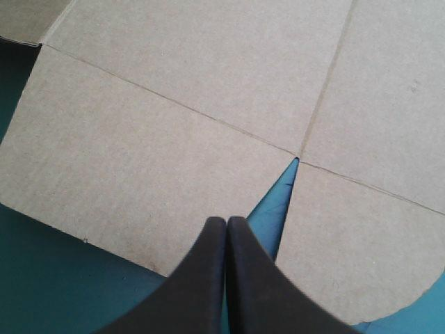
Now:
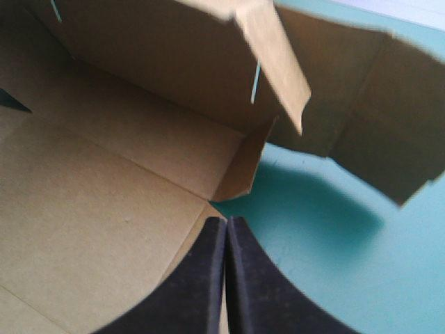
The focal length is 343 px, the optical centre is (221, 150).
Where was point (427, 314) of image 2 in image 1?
out of view
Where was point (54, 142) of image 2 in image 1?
out of view
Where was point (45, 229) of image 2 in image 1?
out of view
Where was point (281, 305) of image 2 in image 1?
on the gripper
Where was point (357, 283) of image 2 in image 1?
out of view
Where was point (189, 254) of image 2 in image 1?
on the gripper
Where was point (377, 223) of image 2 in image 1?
out of view
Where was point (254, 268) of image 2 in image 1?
on the gripper
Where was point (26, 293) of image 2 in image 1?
out of view
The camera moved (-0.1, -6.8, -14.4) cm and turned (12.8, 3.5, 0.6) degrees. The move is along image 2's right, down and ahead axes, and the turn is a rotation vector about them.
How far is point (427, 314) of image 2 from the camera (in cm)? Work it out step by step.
Same point in image 1: out of view, so can't triangulate
Depth by eye ≈ 34.1 cm
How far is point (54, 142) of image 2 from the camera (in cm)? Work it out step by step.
Same point in image 1: out of view, so can't triangulate
Depth by eye ≈ 43.1 cm
